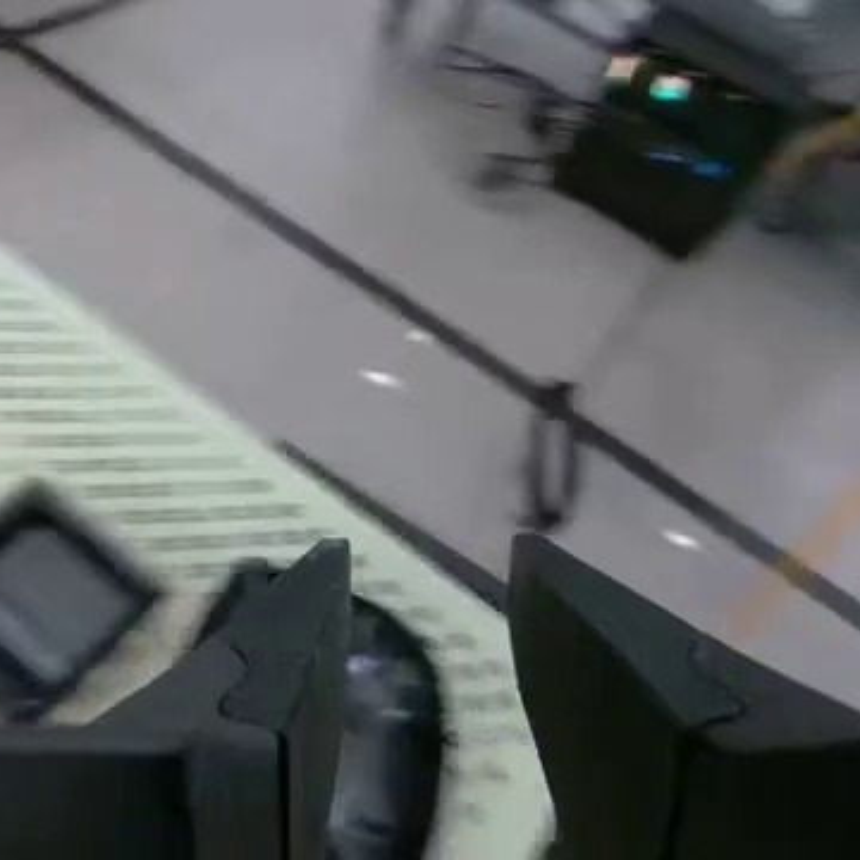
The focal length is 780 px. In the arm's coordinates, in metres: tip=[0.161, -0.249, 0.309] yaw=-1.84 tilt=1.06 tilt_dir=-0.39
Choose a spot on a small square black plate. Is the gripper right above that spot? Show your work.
Small square black plate: at (22, 600)
Spot straight below the gripper: (276, 832)
Offset right in the picture ≈ -0.086 m
Offset up in the picture ≈ 0.058 m
Picture right, in the arm's axes = (cos(yaw), sin(yaw)) = (cos(-1.84), sin(-1.84)) = (-0.266, -0.964)
Picture up, in the arm's axes = (-sin(yaw), cos(yaw)) = (0.964, -0.266)
Move = offset right · picture right + offset up · picture up = -0.086 · (-0.266, -0.964) + 0.058 · (0.964, -0.266) = (0.079, 0.067) m
Goal = tip + move = (0.161, -0.249) + (0.079, 0.067) = (0.240, -0.182) m
Length of the move = √(0.079² + 0.067²) = 0.104 m
Lined up (within 0.02 m)? 0.104 ≥ 0.02, so no
